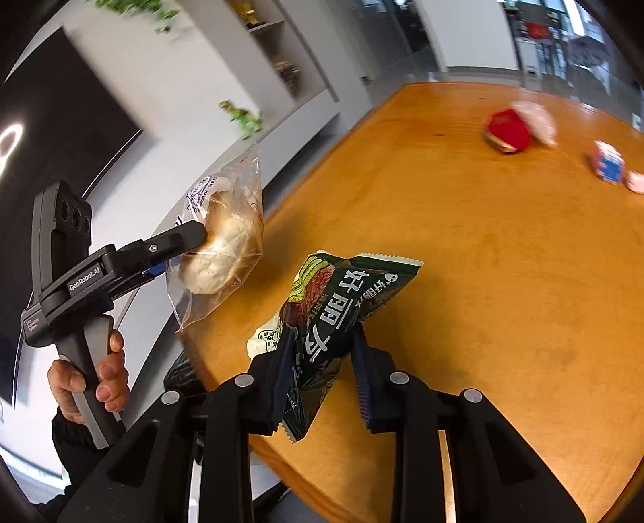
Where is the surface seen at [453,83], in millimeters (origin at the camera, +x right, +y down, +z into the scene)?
(306, -437, 389)

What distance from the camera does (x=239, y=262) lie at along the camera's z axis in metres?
0.151

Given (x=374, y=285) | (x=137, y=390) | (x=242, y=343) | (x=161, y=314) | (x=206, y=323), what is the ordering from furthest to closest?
(x=137, y=390), (x=161, y=314), (x=206, y=323), (x=242, y=343), (x=374, y=285)

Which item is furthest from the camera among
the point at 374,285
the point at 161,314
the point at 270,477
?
the point at 161,314

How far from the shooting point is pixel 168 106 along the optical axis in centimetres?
81.6

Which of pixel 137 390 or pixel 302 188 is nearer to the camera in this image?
pixel 302 188

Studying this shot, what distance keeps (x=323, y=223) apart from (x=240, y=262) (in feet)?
0.497

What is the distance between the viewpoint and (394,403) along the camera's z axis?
0.066 meters

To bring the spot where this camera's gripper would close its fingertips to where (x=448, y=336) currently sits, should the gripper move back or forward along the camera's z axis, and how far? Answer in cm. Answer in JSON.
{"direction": "forward", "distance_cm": 2.6}

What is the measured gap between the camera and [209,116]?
0.997 meters

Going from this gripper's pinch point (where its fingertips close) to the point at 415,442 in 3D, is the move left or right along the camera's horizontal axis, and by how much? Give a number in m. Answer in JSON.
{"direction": "right", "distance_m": 0.022}

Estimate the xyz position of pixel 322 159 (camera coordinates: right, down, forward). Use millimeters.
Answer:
(1, -186, 385)

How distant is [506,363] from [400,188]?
21.3cm

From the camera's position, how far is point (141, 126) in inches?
29.79

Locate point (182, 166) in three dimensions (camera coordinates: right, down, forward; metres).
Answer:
(-0.682, -0.514, 0.994)

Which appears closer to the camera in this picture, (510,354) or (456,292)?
(510,354)

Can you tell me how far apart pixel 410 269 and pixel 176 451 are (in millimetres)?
122

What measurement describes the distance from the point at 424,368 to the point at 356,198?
207 mm

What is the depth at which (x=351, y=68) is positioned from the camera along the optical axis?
1230mm

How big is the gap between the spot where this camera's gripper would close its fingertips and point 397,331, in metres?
0.074

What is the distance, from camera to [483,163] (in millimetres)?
225

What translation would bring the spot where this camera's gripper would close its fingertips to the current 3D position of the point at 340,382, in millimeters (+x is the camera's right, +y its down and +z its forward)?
(13, 48, 44)

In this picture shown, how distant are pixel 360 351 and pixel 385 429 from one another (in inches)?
1.41

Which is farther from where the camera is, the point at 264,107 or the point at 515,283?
the point at 264,107

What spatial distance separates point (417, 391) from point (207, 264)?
0.140m

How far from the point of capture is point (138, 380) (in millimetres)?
1021

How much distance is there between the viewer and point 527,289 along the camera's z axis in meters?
0.139
